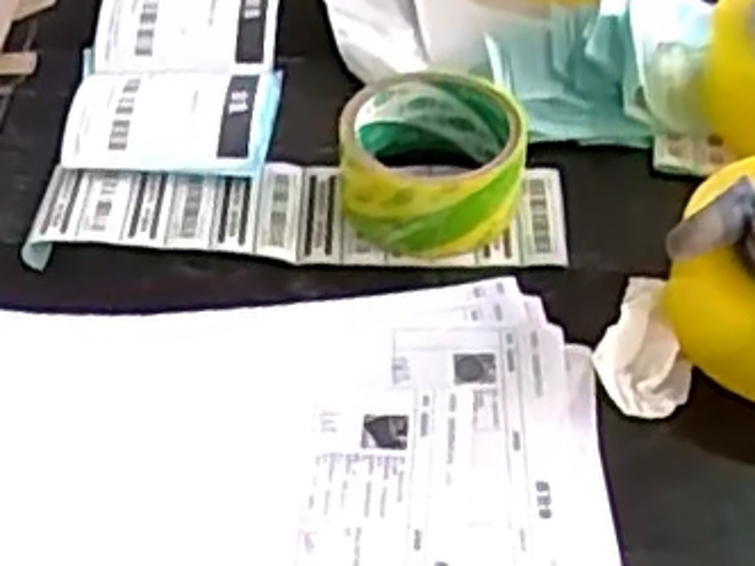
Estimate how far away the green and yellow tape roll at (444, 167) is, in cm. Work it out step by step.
Endpoints: (432, 71), (432, 262)
True size ≈ 9.4 cm
Size in the image = 262 - 71 = 191 px
Focal length ≈ 1290 px
Distance from the camera = focal length · true size / size in the image = 1290 · 9.4 / 191 = 63.5 cm
